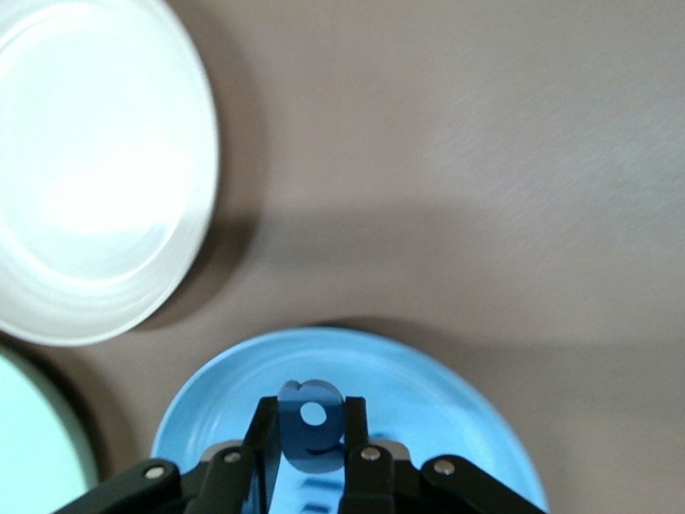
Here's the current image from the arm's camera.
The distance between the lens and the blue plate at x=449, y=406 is 20.0 cm.
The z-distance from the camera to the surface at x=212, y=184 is 21.8 cm.
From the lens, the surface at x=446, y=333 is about 21.3 cm away.
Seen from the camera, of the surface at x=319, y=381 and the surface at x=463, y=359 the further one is the surface at x=463, y=359.
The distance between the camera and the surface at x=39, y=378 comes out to 26.7 cm.
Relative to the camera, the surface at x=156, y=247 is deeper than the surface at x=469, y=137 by 3.9 cm.
